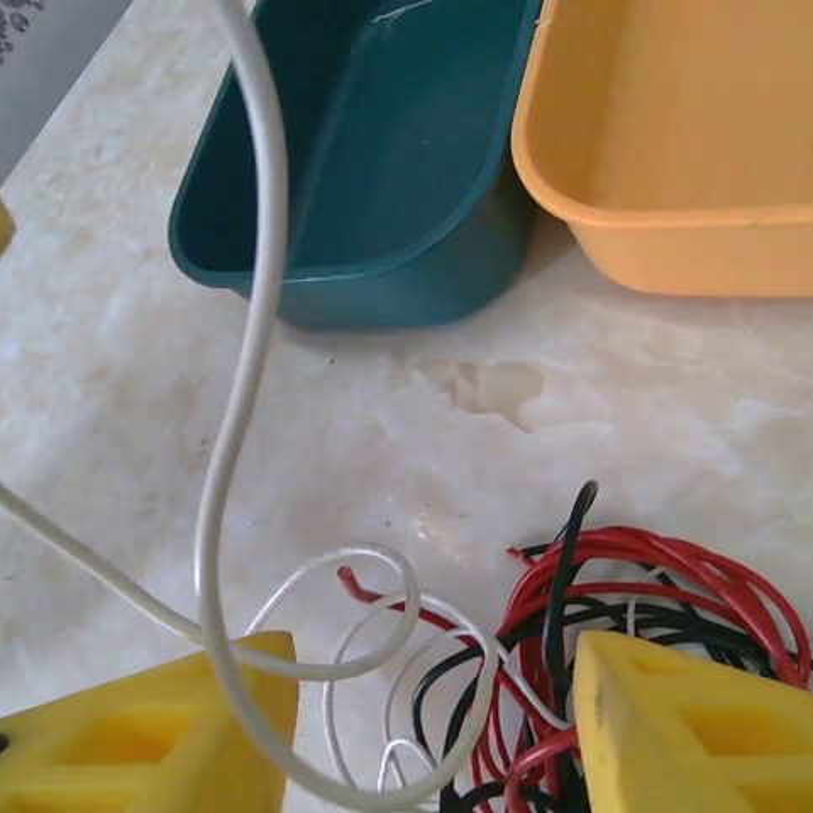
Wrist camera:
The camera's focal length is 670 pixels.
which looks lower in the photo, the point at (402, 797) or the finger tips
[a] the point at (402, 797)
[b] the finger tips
a
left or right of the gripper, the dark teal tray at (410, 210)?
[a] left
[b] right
a
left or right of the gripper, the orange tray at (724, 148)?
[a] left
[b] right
b
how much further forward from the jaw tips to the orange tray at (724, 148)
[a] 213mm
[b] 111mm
a
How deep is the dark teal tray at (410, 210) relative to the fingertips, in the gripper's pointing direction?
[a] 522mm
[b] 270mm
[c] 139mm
b
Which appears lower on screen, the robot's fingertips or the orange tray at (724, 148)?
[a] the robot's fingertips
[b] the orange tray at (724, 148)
a
